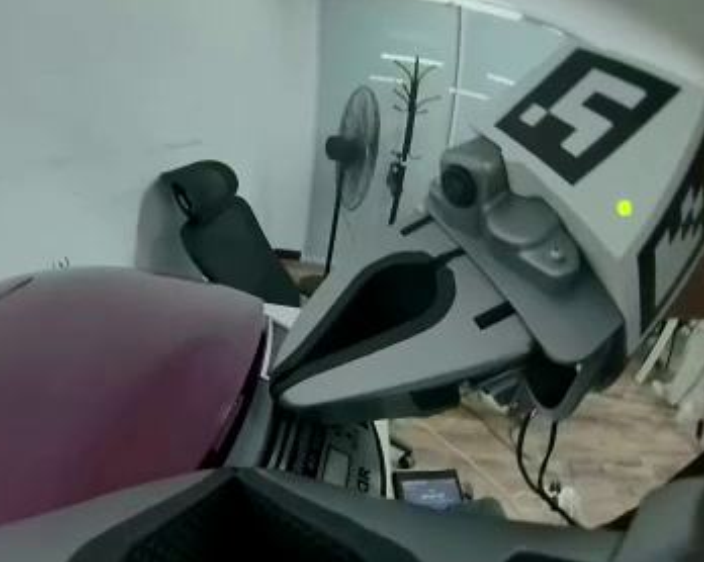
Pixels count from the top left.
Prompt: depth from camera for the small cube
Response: I don't see a small cube.

